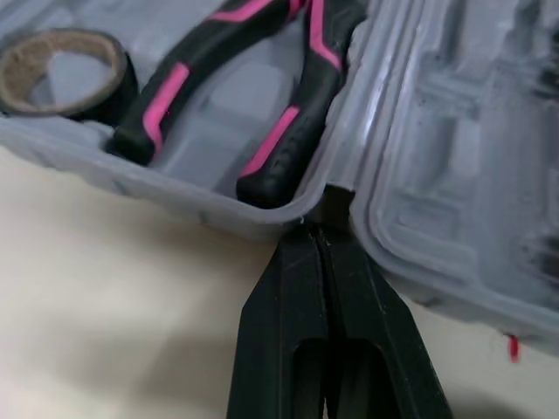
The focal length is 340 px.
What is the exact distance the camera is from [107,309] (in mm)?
90

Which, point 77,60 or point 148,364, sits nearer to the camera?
point 148,364

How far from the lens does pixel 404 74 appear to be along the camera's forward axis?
117 mm

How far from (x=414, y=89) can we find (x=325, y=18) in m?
0.041

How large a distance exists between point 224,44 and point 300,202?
0.068 m

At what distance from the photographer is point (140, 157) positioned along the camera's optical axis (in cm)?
9.7

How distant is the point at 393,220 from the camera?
0.320ft

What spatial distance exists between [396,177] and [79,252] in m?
0.095

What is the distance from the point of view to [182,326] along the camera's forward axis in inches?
3.53

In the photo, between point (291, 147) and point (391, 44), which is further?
point (391, 44)

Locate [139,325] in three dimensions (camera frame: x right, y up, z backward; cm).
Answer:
(-3.7, -3.1, -8.9)

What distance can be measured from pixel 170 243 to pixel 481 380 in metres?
0.091

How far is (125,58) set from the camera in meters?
0.115

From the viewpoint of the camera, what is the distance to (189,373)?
85mm

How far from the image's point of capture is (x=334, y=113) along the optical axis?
0.106 metres

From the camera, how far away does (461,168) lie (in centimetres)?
11.0

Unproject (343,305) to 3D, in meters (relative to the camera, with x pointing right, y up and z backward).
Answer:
(0.011, -0.018, -0.062)

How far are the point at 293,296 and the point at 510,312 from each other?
5.3 cm

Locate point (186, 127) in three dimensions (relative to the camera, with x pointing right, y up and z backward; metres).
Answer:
(-0.031, 0.027, -0.114)

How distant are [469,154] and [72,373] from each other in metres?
0.131
